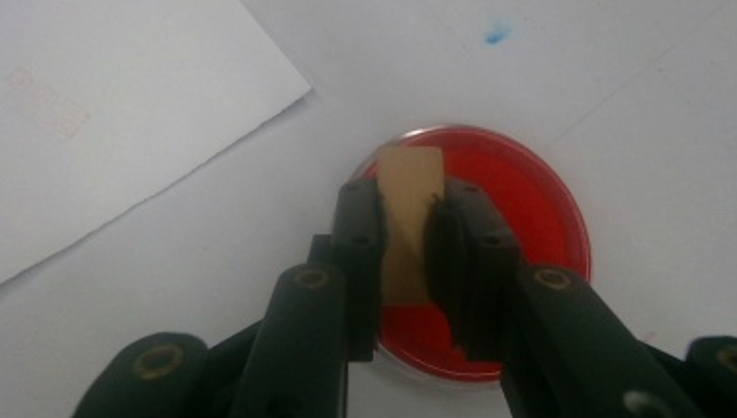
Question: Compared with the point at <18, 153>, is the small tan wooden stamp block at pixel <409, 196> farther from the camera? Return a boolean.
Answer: False

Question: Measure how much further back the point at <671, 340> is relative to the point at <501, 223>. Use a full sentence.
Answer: Behind the point at <501, 223>, at a greater camera distance, sits the point at <671, 340>, by 5.5 centimetres.

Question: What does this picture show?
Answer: A dark gripper holds a tan block over a round red dish on a white surface.

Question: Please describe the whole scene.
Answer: Two dark gripper fingers reach in from the bottom of the view and hold a tan rectangular block above a round red dish with a clear rim. A sheet of white paper with a faint reddish mark lies at the upper left. The white surface around them has a small blue smudge near the top.

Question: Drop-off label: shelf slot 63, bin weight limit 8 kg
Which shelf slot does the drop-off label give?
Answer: Slot 63

